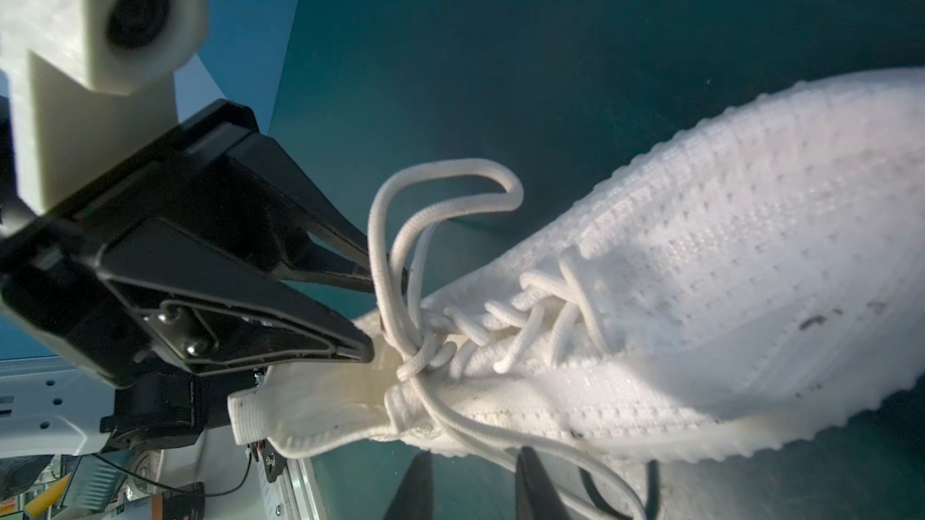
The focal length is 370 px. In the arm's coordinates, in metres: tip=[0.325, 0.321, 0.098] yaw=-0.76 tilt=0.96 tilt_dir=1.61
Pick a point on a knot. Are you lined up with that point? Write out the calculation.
Knot: pixel (416, 363)
Where the gripper would land if it went straight down: (569, 425)
Gap right in the image ≈ -0.034 m
Gap up in the image ≈ 0.021 m
Image right, in the arm's axes = (cos(yaw), sin(yaw)) = (cos(-0.76), sin(-0.76)) = (0.725, -0.689)
Image up, in the arm's axes = (-sin(yaw), cos(yaw)) = (0.689, 0.725)
Move = gap right × image right + gap up × image up = -0.034 × (0.725, -0.689) + 0.021 × (0.689, 0.725) = (-0.010, 0.039) m
Goal = tip + move = (0.325, 0.321) + (-0.010, 0.039) = (0.315, 0.360) m
Length of the move = √((-0.010)² + 0.039²) = 0.040 m
Lined up (within 0.02 m)? 0.040 ≥ 0.02, so no
